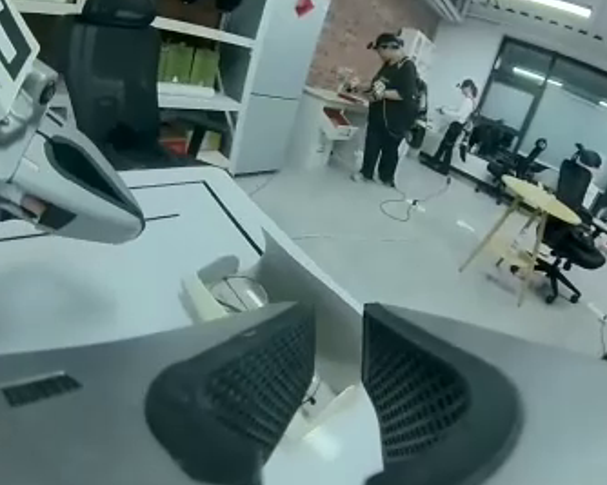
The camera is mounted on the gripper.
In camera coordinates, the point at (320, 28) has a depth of 164.7 centimetres.
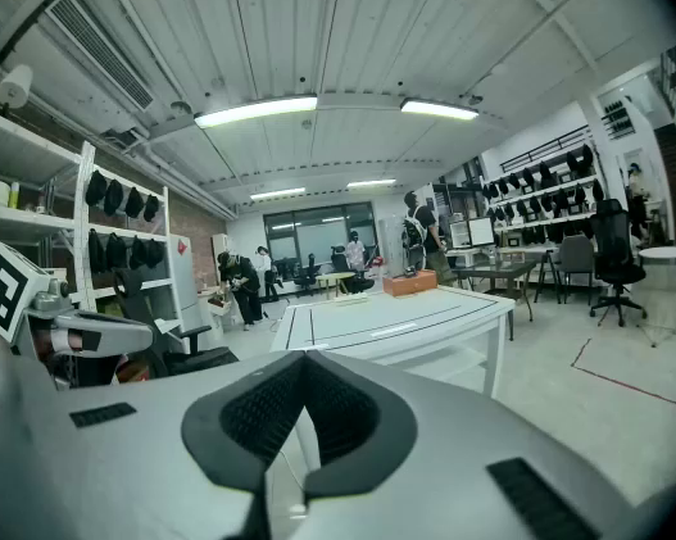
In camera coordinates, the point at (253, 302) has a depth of 310.7 centimetres.
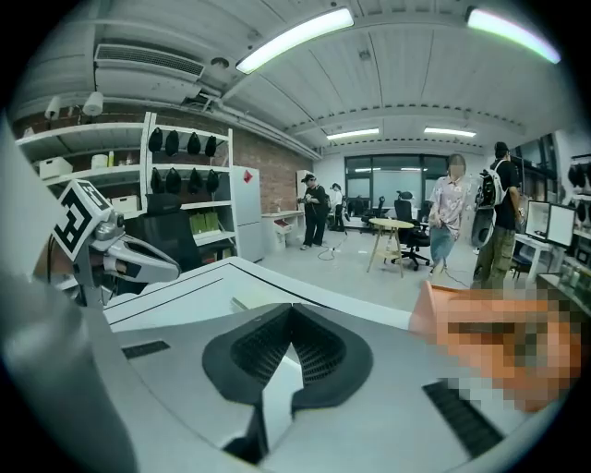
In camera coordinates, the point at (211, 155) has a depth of 136.0 centimetres.
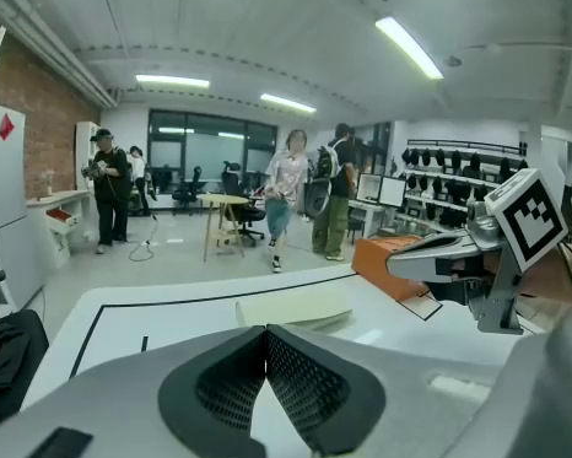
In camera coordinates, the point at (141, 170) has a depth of 310.6 centimetres.
